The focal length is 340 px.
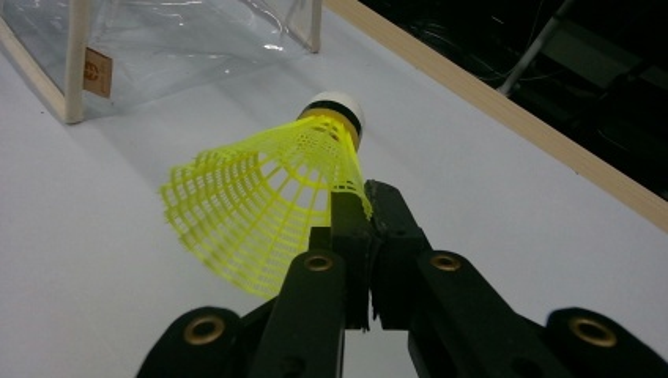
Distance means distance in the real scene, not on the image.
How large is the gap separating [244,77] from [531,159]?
0.291 metres

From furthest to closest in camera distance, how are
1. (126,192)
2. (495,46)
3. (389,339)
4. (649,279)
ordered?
(495,46), (649,279), (126,192), (389,339)

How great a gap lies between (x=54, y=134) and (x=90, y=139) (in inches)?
0.95

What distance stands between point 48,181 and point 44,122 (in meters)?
0.058

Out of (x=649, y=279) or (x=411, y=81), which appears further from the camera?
(x=411, y=81)

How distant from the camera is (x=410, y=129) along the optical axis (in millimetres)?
328

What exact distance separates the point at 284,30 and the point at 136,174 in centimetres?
24.1

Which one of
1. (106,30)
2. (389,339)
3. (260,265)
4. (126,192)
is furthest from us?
(106,30)

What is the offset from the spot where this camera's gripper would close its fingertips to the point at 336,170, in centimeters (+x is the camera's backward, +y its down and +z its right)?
(-1.3, -1.3, -0.8)

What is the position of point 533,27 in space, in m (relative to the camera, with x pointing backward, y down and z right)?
(-1.533, -0.727, 0.901)

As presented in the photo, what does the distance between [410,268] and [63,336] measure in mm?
193

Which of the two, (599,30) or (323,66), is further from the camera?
(599,30)

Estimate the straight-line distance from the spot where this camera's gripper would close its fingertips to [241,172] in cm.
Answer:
7.6

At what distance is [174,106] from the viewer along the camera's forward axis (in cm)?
28.5

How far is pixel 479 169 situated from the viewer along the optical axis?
31.5 centimetres

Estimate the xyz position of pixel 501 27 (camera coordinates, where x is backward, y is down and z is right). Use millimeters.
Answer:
(-1725, -817, 854)

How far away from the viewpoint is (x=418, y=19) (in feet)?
5.988

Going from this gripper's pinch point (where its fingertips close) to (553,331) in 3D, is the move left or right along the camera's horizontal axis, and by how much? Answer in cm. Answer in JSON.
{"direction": "right", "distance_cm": 2.8}

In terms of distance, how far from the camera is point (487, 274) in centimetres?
24.9

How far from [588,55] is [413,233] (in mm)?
1611

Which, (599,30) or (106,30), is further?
(599,30)

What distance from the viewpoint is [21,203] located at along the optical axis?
21.1 centimetres

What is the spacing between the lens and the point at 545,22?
1465 millimetres

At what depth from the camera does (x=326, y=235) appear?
0.092 m

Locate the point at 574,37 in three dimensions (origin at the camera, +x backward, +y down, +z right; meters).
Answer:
(-1.282, -0.572, 0.909)

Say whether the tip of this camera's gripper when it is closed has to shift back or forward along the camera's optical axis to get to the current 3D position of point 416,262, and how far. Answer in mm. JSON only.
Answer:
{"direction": "back", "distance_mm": 40}

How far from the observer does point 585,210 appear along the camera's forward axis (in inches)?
12.20
